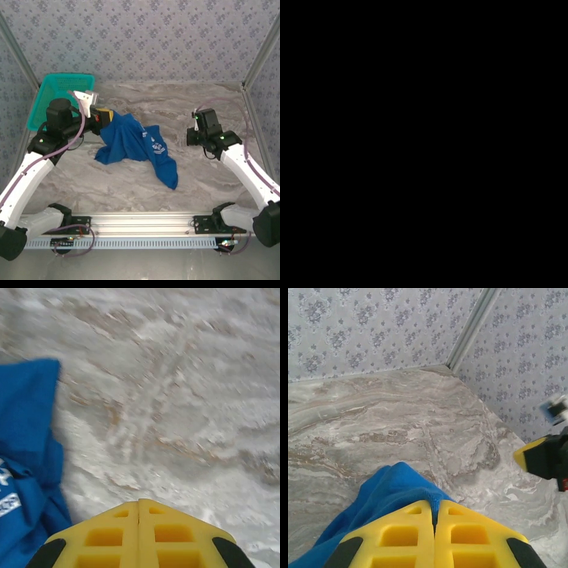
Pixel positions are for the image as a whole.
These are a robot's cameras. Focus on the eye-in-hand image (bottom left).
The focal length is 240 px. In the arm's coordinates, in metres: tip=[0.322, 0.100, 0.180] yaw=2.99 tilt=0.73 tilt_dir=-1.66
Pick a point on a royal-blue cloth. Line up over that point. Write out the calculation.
Royal-blue cloth: pixel (1, 428)
Going straight down, the gripper lands at: (146, 498)
Gap right in the picture ≈ -0.155 m
Gap up in the picture ≈ 0.076 m
Picture right, in the arm's axes = (cos(yaw), sin(yaw)) = (cos(2.99), sin(2.99)) = (-0.989, 0.151)
Picture up, in the arm's axes = (-sin(yaw), cos(yaw)) = (-0.151, -0.989)
Move = gap right * picture right + gap up * picture up = -0.155 * (-0.989, 0.151) + 0.076 * (-0.151, -0.989) = (0.142, -0.099) m
Target = tip + move = (0.322, 0.100) + (0.142, -0.099) = (0.464, 0.001) m
Length of the move = sqrt(0.142^2 + (-0.099)^2) = 0.173 m
Already lined up (within 0.02 m)? 0.173 >= 0.02, so no
